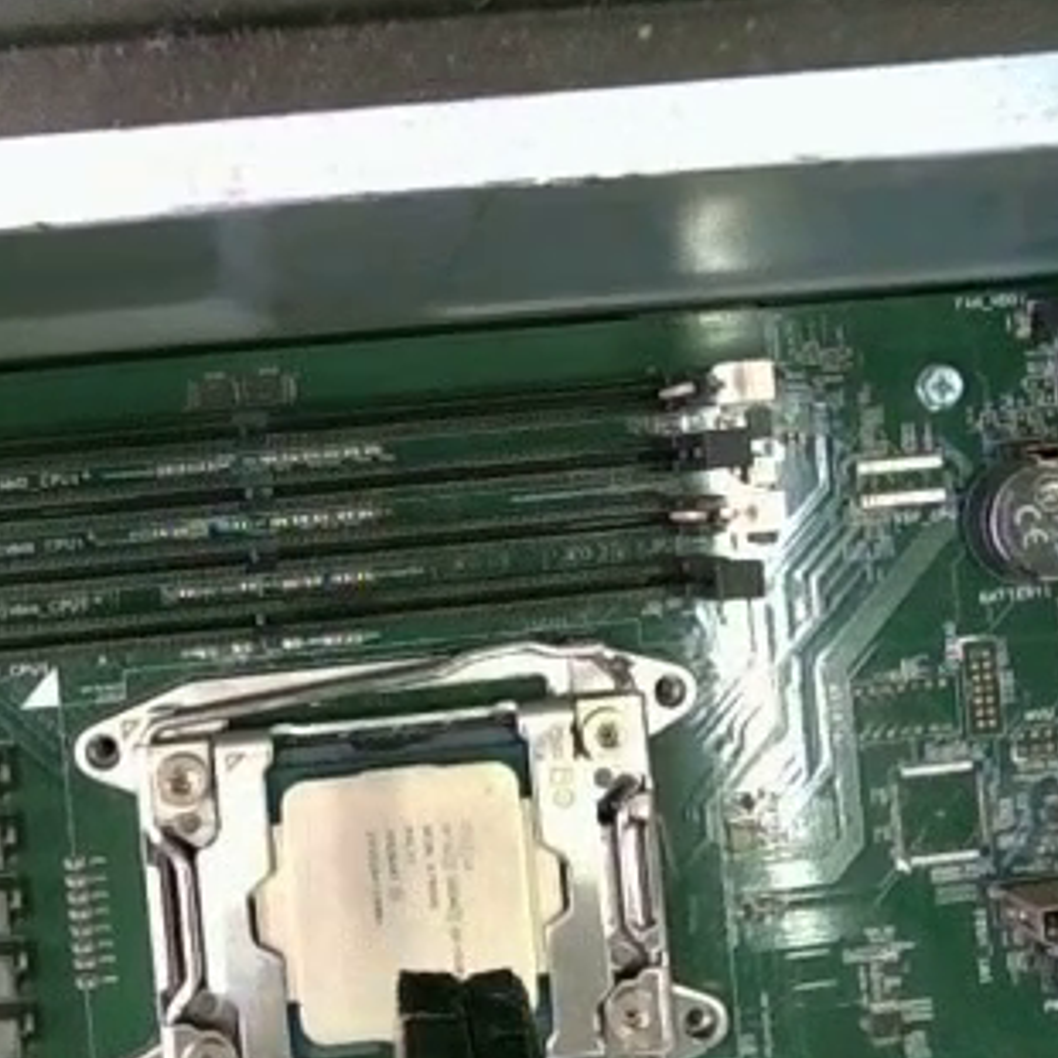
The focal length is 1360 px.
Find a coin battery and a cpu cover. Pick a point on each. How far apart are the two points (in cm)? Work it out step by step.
Coin battery: pixel (1039, 517), depth ≈ 22.6 cm
Cpu cover: pixel (633, 868), depth ≈ 22.0 cm
Gap across the image ≈ 9.0 cm
Depth gap = 22.6 - 22.0 = 0.6 cm
Straight-line distance = √(gap across the image² + depth gap²) = √(9.0² + 0.6²) = 9.0 cm
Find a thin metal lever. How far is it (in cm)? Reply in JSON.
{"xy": [308, 687], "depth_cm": 22.0}
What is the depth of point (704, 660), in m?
0.227
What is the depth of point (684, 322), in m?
0.227
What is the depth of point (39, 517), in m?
0.219
